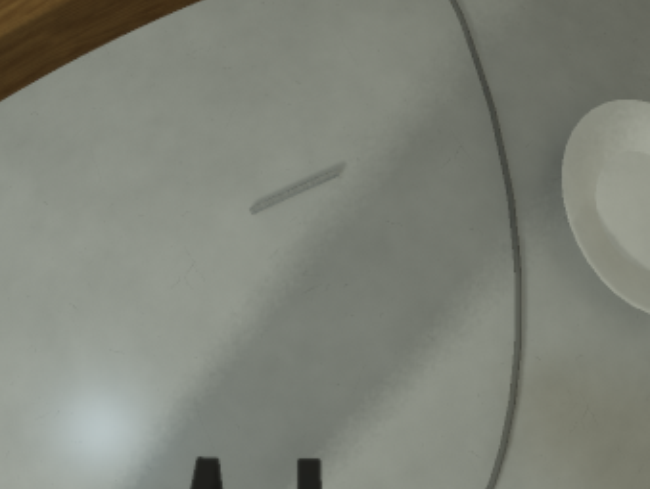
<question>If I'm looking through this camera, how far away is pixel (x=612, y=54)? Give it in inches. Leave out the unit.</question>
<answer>17.3</answer>
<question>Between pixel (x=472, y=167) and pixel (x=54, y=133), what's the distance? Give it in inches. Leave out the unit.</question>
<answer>12.7</answer>
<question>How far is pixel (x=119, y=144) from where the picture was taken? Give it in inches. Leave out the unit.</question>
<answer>15.9</answer>
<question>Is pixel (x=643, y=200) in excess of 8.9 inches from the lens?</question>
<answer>yes</answer>
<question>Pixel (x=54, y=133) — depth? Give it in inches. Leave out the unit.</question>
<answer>16.0</answer>
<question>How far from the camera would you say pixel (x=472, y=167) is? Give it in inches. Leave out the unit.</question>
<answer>16.0</answer>
